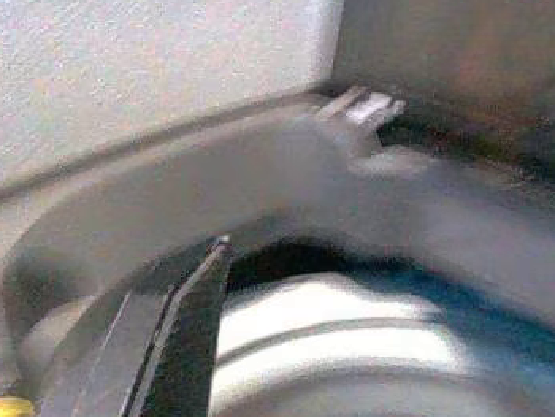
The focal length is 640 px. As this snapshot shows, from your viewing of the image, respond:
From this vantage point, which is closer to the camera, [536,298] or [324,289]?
[536,298]

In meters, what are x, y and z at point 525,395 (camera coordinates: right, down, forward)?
(0.168, 0.127, 0.419)

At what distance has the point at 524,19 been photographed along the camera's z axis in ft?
1.159

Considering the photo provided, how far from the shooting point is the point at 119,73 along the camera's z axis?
52.1 centimetres

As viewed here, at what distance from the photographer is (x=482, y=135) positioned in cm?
37.6

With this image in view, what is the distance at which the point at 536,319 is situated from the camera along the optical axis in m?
0.377

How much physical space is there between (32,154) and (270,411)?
25.4 centimetres

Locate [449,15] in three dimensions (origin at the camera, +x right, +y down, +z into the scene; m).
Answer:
(0.107, -0.121, 0.383)

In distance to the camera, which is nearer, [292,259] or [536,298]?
[536,298]

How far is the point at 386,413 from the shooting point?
1.555ft

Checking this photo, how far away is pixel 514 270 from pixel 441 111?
0.109 m

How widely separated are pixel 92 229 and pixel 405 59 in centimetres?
22.0

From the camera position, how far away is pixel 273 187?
0.415 meters

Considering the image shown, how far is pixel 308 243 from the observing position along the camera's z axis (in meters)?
0.442

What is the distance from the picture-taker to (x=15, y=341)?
25.9 centimetres

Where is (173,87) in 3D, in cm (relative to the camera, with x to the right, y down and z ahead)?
(-8.7, -10.3, 55.7)

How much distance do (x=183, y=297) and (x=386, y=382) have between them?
40.0cm

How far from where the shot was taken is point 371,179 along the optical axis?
1.331 ft

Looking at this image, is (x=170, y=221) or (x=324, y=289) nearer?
(x=170, y=221)

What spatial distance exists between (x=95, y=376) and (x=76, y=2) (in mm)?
456

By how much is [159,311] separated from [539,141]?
323 millimetres
